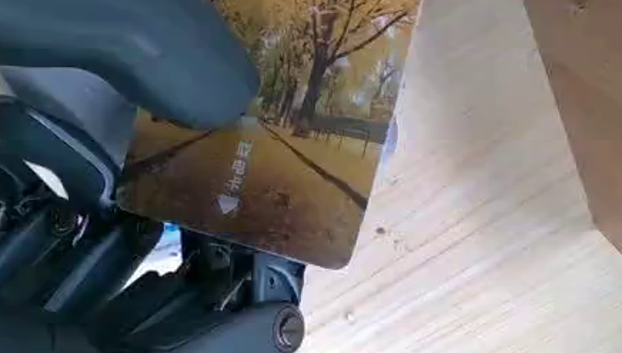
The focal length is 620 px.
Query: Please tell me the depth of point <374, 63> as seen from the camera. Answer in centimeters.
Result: Approximately 12.2 cm.
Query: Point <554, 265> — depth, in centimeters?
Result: Depth: 25.2 cm.
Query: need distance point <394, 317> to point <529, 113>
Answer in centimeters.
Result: About 9.5 cm, straight-line.
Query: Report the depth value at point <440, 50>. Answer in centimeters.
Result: Estimated at 19.0 cm.
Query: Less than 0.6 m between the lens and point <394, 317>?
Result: yes
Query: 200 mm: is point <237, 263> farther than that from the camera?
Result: no
